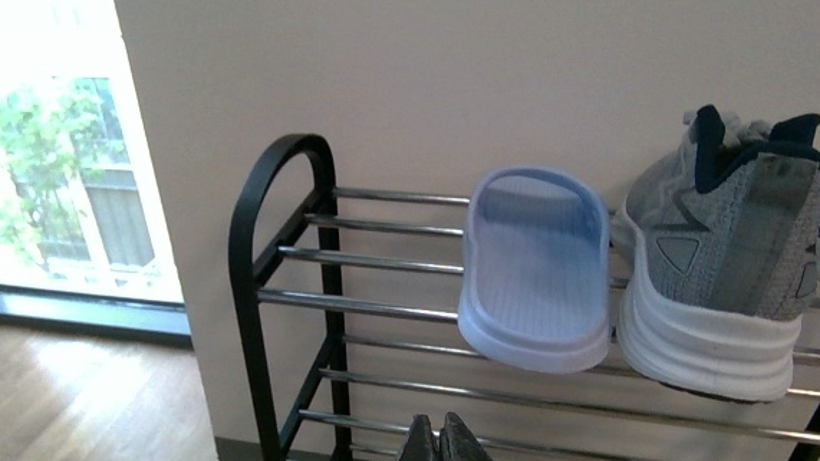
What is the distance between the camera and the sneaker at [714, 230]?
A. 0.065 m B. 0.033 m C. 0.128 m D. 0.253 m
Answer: D
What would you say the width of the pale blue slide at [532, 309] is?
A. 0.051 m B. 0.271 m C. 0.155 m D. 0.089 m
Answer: D
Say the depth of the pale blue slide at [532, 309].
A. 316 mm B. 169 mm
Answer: A
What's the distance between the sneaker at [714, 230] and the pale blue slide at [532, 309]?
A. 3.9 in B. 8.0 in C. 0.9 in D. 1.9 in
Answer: A
